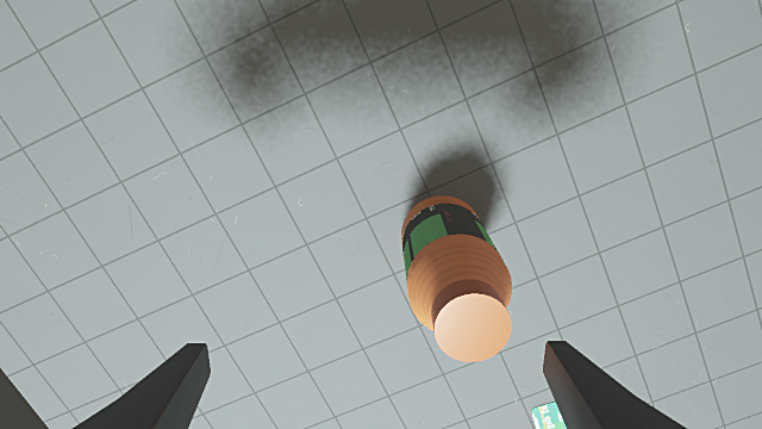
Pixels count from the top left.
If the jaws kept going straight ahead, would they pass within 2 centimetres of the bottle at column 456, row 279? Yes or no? No
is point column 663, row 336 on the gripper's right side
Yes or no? Yes
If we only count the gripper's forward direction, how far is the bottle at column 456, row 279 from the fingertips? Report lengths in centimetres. 5.2 centimetres
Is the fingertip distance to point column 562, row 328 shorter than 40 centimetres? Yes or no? Yes
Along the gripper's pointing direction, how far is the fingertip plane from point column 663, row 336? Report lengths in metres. 0.140 metres
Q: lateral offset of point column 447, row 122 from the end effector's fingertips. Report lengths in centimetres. 3.8 centimetres to the right
